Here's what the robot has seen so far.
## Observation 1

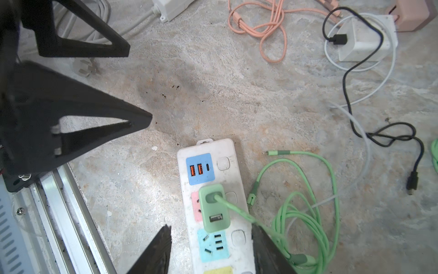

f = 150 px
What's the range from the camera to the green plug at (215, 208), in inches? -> 5.8 inches or so.
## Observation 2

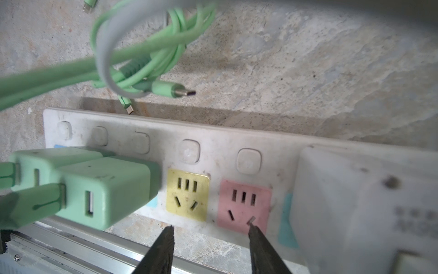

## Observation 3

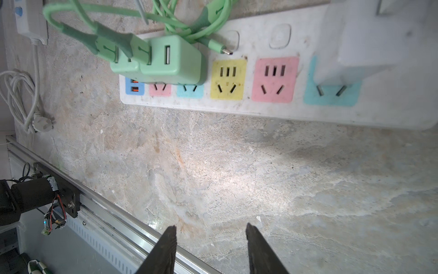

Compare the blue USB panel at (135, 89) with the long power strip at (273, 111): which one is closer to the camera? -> It's the long power strip.
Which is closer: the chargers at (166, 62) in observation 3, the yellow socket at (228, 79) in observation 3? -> The chargers is in front.
